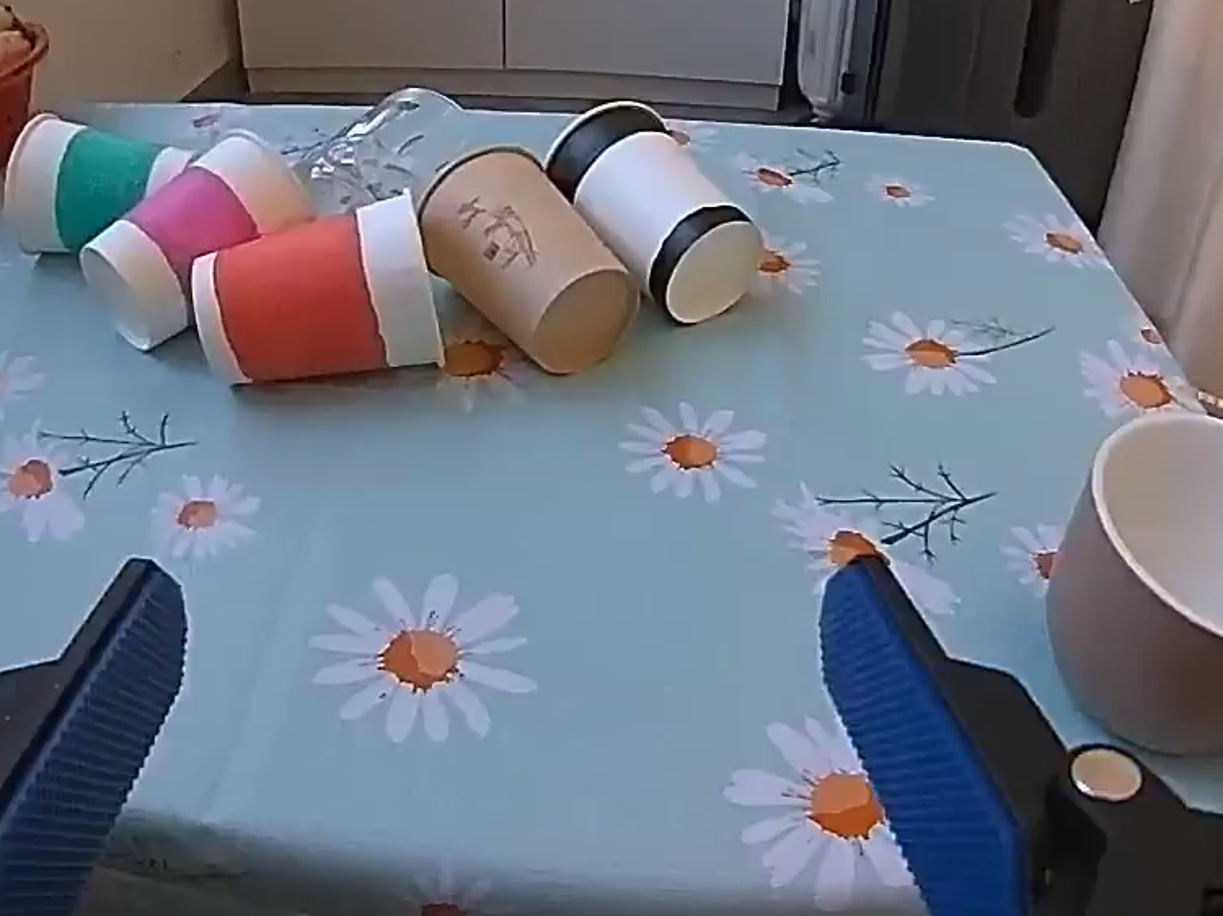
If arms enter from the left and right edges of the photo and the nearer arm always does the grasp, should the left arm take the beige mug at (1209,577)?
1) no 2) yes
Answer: 1)
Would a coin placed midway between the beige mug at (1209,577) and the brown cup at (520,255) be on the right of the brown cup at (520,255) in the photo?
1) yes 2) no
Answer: 1)
